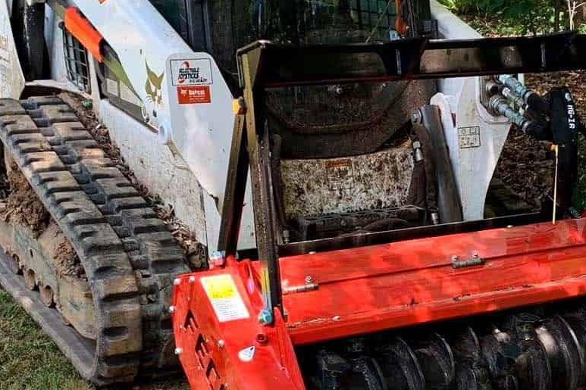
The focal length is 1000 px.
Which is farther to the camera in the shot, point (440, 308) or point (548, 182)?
point (548, 182)

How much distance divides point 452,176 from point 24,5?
293cm

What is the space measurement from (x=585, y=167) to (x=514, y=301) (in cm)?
308

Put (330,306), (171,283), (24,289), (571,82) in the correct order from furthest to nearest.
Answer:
(571,82)
(24,289)
(171,283)
(330,306)

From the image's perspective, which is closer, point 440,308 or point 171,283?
point 440,308

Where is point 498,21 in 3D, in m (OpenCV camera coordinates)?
(1.95, -1.65, 9.33)

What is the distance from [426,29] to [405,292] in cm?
172

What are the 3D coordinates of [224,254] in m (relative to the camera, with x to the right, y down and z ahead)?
(-0.25, 0.22, 3.72)

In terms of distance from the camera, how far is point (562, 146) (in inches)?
149

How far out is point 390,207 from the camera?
4.48 m

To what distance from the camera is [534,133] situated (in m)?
3.95

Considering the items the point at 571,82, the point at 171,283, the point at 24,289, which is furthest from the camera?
the point at 571,82

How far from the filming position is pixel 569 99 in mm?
3749

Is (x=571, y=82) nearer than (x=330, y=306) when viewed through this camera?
No

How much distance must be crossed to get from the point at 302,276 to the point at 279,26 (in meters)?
1.38

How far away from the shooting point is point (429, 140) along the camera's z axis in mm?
4484

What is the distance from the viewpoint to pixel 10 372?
4554 mm

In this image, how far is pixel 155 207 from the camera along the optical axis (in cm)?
464

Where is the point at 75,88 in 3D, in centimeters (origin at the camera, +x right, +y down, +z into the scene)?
(-120, -59, 567)

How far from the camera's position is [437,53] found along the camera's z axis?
10.5 ft

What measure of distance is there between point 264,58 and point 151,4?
5.84 ft

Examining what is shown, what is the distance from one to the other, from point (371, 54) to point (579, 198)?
10.7 ft

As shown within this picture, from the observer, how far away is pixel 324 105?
455cm
